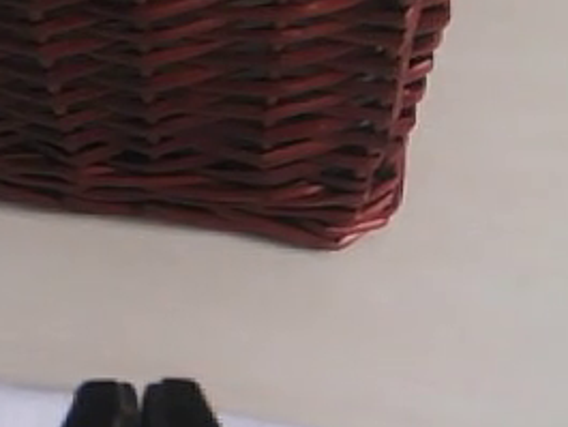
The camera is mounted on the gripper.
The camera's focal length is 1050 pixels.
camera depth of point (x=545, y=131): 0.473 meters
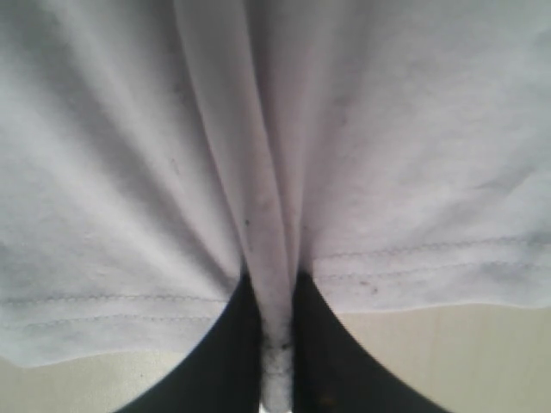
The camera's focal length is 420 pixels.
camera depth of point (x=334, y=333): 0.087 meters
